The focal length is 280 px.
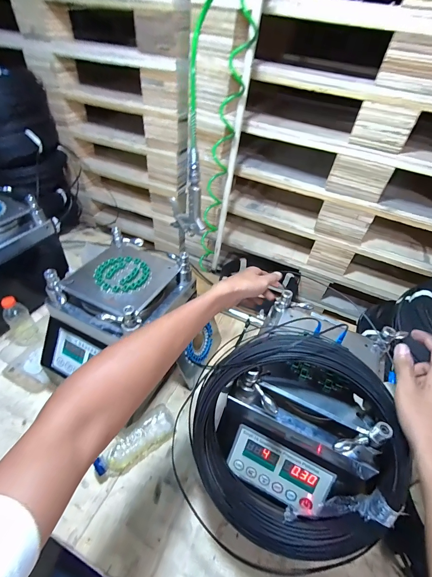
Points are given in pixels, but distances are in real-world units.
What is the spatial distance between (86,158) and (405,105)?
3.444ft

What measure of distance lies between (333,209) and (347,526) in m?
0.702

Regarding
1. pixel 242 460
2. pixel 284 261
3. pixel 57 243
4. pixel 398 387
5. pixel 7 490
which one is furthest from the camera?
pixel 284 261

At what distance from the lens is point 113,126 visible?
1044mm

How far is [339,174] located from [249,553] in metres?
0.841

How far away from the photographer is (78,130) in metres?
1.047

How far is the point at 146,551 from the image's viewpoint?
46.7 centimetres

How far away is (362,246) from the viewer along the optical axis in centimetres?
82.1

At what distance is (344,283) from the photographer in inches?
35.78

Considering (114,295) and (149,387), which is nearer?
(149,387)

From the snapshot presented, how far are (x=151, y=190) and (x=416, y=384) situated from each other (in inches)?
39.25

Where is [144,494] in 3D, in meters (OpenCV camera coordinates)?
(-0.134, 0.386, 0.526)

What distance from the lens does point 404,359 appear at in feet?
1.215

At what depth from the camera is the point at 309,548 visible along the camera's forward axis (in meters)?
0.381

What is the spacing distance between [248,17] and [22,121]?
2.337 feet

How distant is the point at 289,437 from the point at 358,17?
2.698 feet

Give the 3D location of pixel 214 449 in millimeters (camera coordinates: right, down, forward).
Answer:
(-3, 256, 447)

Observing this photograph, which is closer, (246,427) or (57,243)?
(246,427)

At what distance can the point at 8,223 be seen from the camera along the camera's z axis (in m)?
0.694

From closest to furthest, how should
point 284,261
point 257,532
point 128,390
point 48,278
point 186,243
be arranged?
point 128,390
point 257,532
point 48,278
point 284,261
point 186,243

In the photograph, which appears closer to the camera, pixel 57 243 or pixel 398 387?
pixel 398 387

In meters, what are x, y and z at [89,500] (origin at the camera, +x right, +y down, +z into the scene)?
(-0.228, 0.382, 0.506)

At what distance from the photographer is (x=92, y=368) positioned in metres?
0.286
